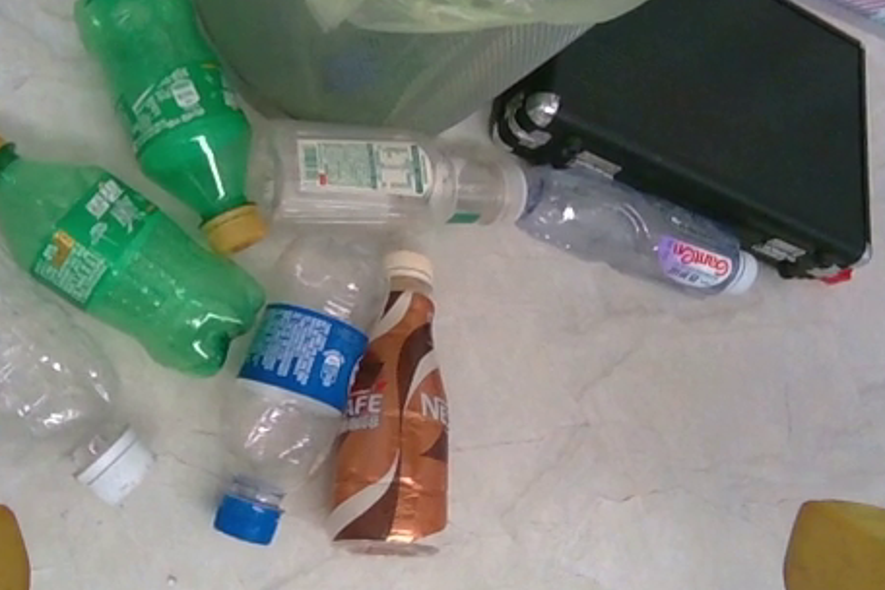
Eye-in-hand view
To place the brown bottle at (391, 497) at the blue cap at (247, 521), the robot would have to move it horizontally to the left in the image.
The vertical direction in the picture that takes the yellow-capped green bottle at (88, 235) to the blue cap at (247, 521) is down.
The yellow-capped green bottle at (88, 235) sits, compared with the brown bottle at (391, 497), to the left in the photo.
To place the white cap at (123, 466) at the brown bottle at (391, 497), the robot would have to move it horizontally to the right in the image.
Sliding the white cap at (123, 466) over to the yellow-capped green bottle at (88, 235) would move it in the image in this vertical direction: up.
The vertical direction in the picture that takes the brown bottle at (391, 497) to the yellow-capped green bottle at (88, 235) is up.
